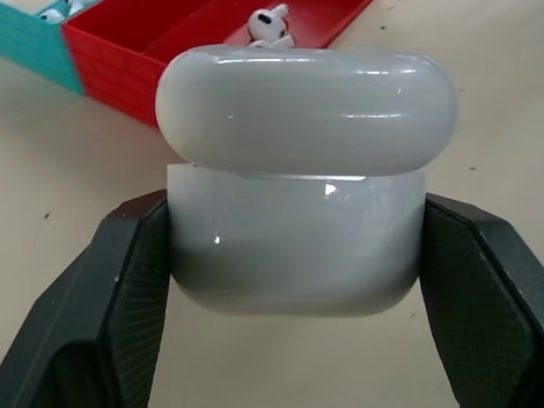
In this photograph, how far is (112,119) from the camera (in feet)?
0.64

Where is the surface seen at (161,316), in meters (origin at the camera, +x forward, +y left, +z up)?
(0.077, 0.018, -0.019)

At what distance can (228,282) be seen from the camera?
0.08 meters

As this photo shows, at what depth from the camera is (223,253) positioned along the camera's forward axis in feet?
0.27

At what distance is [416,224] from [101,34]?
166 mm

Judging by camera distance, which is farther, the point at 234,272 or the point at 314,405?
the point at 314,405

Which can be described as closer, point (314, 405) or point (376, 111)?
point (376, 111)

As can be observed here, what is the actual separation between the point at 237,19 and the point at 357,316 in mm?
202

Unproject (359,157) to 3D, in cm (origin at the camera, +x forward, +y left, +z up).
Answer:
(7.6, -1.4, 0.8)

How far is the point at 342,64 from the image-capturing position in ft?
0.24

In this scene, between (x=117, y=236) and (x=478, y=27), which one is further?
(x=478, y=27)

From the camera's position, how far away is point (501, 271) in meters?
0.07

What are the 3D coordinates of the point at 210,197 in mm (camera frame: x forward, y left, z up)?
(81, 11, 1)

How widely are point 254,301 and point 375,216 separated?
26 millimetres

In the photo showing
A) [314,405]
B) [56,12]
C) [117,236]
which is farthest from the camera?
[56,12]

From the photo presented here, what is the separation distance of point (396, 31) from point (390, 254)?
0.623 feet

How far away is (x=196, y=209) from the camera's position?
8.2 centimetres

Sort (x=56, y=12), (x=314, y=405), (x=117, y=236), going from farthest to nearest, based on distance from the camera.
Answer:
(x=56, y=12)
(x=314, y=405)
(x=117, y=236)

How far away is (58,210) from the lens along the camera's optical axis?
0.534ft

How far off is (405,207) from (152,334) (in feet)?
0.16

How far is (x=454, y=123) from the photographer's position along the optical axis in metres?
0.08

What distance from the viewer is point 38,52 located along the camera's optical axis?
204 millimetres

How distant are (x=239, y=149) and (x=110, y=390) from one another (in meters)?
0.04
